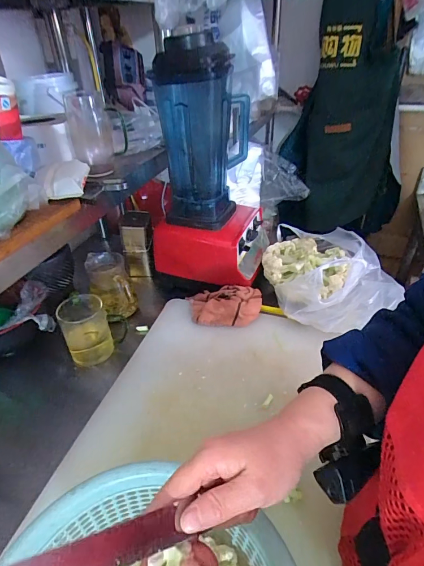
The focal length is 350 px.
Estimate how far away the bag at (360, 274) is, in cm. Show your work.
Endpoints: (272, 286), (403, 287)
Physical size ≈ 27.3 cm
Size in pixels = √((403 - 272)² + (287 - 286)²) = 131 px
Depth = focal length × physical size / size in pixels = 350 × 27.3 / 131 = 72.9 cm
